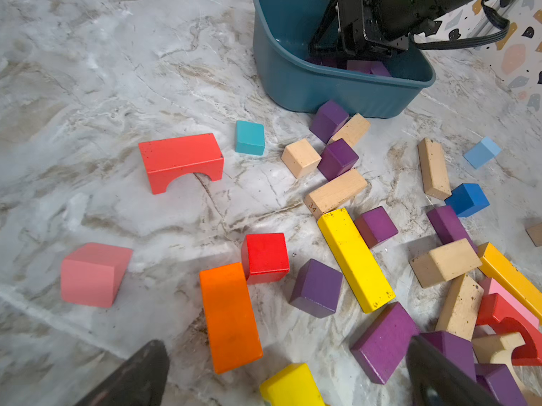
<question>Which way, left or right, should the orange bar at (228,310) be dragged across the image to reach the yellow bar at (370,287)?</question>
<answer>right</answer>
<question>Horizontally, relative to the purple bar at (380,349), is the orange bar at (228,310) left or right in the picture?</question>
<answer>left</answer>
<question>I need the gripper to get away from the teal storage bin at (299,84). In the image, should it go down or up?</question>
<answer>down</answer>
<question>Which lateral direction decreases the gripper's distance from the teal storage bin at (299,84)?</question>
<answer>right</answer>
